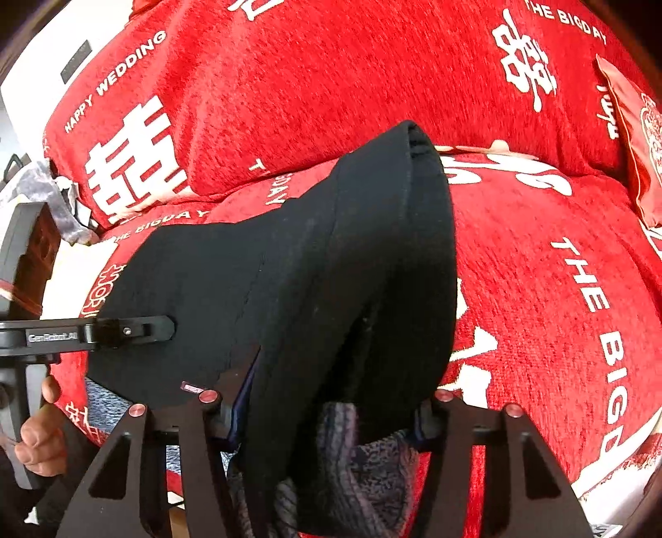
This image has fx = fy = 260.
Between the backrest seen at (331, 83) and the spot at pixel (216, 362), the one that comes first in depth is the spot at pixel (216, 362).
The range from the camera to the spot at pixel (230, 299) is 155 millimetres.
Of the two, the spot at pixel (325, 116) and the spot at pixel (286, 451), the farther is the spot at pixel (325, 116).
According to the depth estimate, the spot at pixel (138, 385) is 142 millimetres from the camera.
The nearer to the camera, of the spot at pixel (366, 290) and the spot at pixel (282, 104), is the spot at pixel (366, 290).
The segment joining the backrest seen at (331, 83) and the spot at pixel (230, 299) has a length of 352 millimetres.
